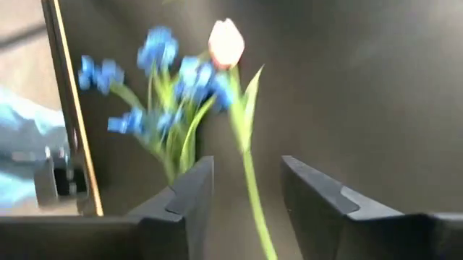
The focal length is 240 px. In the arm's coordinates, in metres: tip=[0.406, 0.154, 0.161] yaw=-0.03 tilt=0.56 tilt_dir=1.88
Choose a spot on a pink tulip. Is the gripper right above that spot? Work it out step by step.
Pink tulip: at (226, 42)
Where the gripper would land: (268, 167)
Error right in the image ≈ -0.045 m
Error up in the image ≈ 0.146 m
Image right, in the arm's axes = (cos(yaw), sin(yaw)) = (cos(-0.03), sin(-0.03)) = (1.000, -0.030)
Image up, in the arm's axes = (-sin(yaw), cos(yaw)) = (0.030, 1.000)
Move = error right × image right + error up × image up = -0.045 × (1.000, -0.030) + 0.146 × (0.030, 1.000) = (-0.041, 0.147) m
New position = tip + move = (0.406, 0.154) + (-0.041, 0.147) = (0.365, 0.301) m
Distance to move = √((-0.041)² + 0.147²) = 0.153 m
Lined up (within 0.02 m)? 0.153 ≥ 0.02, so no
